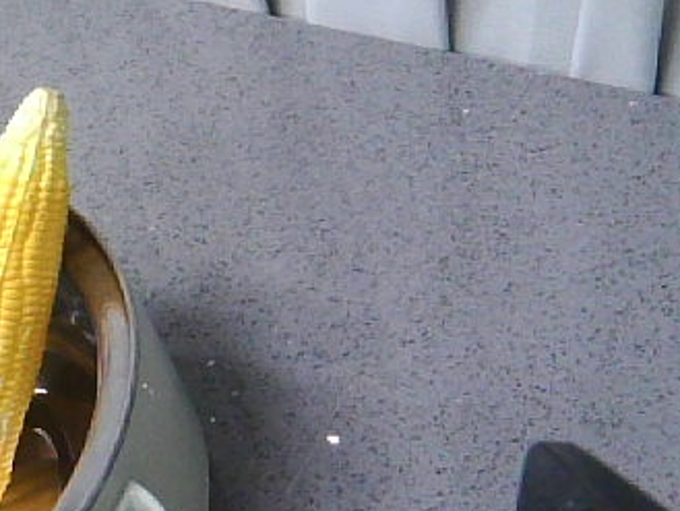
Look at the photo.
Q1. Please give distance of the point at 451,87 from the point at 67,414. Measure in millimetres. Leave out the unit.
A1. 323

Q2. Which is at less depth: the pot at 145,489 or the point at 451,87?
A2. pot at 145,489

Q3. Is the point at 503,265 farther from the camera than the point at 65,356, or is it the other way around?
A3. point at 503,265

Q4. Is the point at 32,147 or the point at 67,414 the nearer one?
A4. point at 32,147

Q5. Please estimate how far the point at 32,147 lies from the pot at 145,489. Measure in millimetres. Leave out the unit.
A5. 132

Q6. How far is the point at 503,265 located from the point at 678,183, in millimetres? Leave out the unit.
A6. 106

